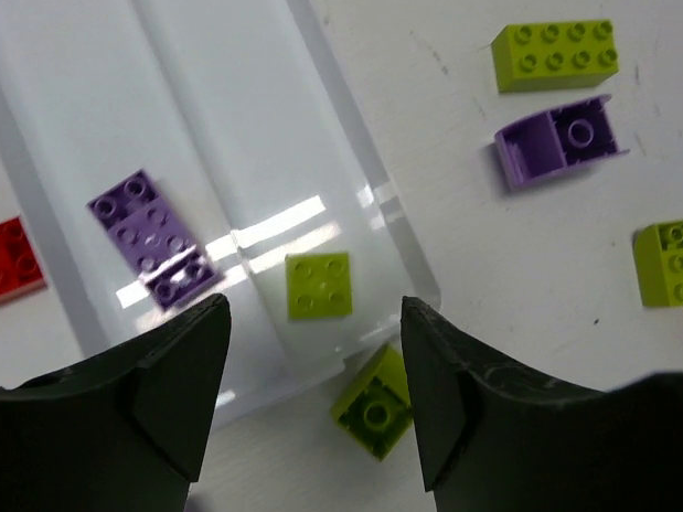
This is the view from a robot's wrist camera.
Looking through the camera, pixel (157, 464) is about 8.8 cm away.
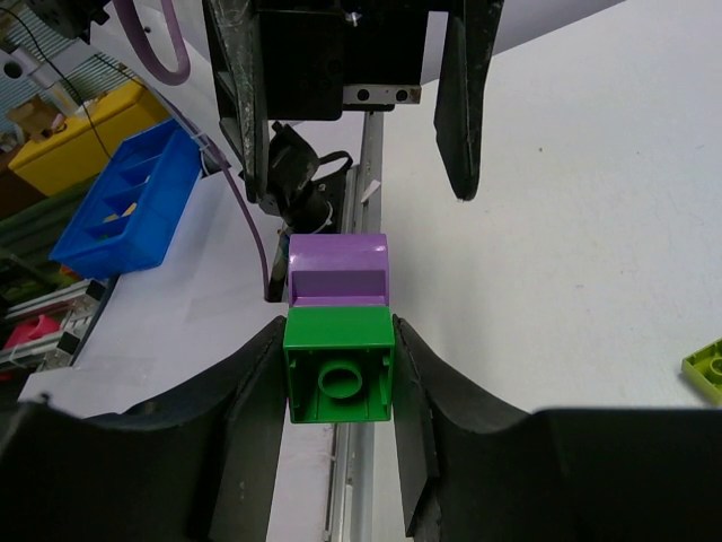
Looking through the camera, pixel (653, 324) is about 35.3 cm away.
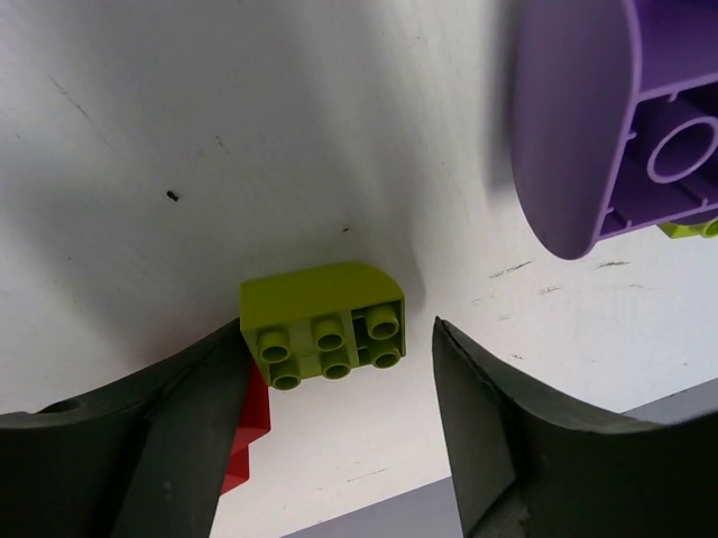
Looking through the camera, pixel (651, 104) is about 7.5 cm away.
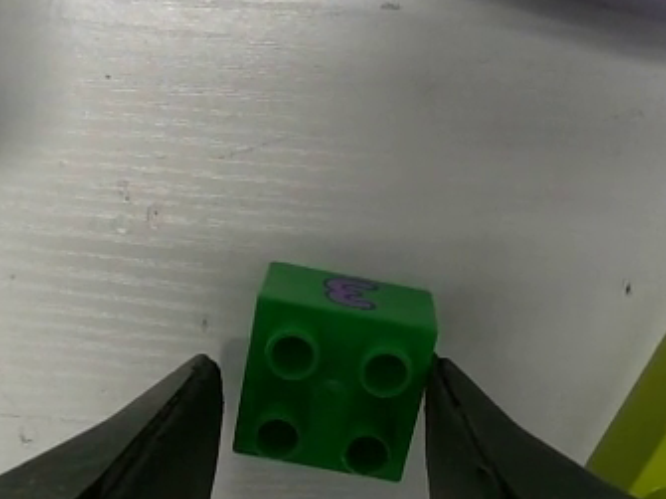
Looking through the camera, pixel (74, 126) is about 14.4 cm away.
